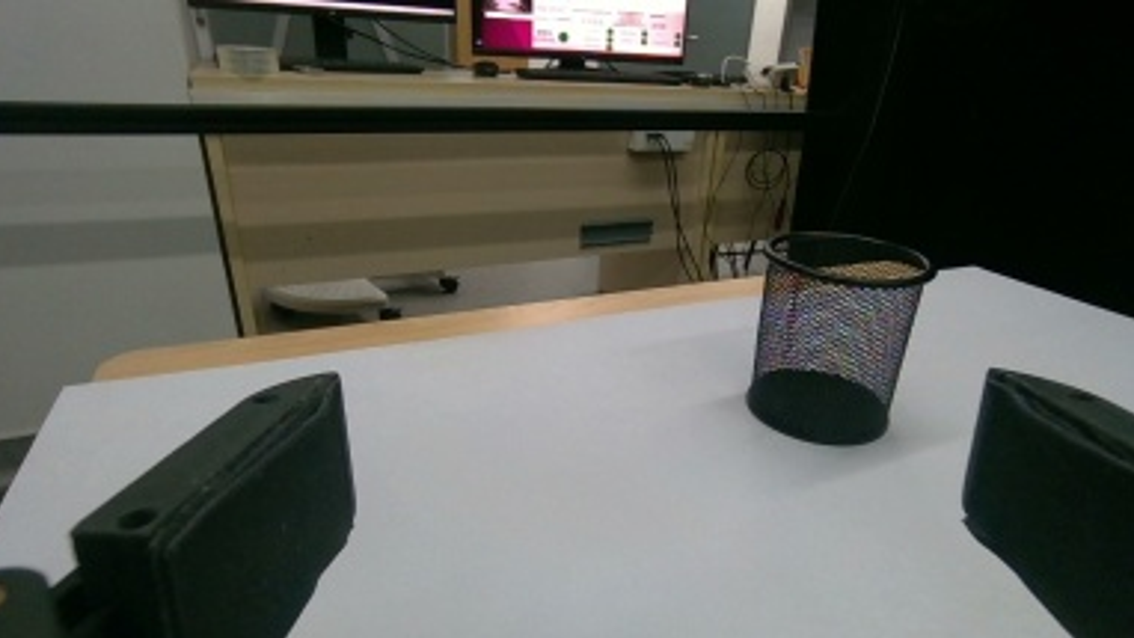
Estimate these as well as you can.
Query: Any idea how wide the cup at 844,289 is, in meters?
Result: 0.077 meters
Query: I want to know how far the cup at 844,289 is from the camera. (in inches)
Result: 12.6 inches
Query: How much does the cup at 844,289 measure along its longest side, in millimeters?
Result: 126 millimeters
